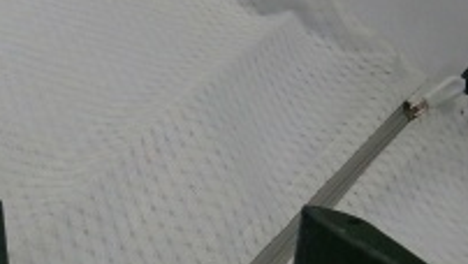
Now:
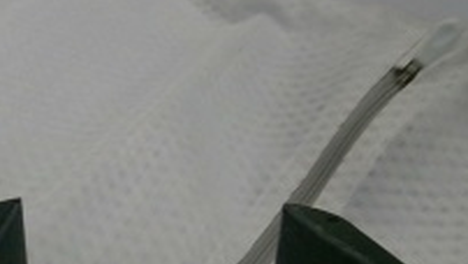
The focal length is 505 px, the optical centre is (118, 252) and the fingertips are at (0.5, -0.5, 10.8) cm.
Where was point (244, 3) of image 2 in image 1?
out of view
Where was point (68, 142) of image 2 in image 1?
[96, 124]
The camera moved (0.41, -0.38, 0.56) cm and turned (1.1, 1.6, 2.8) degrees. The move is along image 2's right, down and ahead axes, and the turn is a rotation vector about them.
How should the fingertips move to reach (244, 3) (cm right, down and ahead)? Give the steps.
Same point in image 1: out of view, so can't triangulate
Depth by eye ≈ 29.0 cm
Right of the camera ≈ 7.3 cm
Down from the camera ≈ -14.5 cm
Offset = (right, down, depth) - fingertips = (7.3, -14.5, 29.0) - (0.5, -0.5, 10.8) = (6.8, -14.0, 18.2) cm
Would closing now pinch that exact spot? no
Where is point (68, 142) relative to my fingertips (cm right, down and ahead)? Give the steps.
Same point in image 1: (96, 124)
Lens distortion: small
Corrected for the turn = (96, 124) rotated by (-1.1, -1.6, -2.8) degrees = (76, 136)
Disparity in x = 76 - 68 = 8 px, too small to triangulate
Depth by eye ≈ 21.9 cm
Right of the camera = (x - centre x) × depth / focal length = (68 - 118) × 21.9 / 505 = -2.2 cm
Down from the camera = (y - centre y) × depth / focal length = (142 - 252) × 21.9 / 505 = -4.8 cm
Offset = (right, down, depth) - fingertips = (-2.2, -4.8, 21.9) - (0.5, -0.5, 10.8) = (-2.7, -4.3, 11.1) cm
Would closing now pinch that exact spot? no
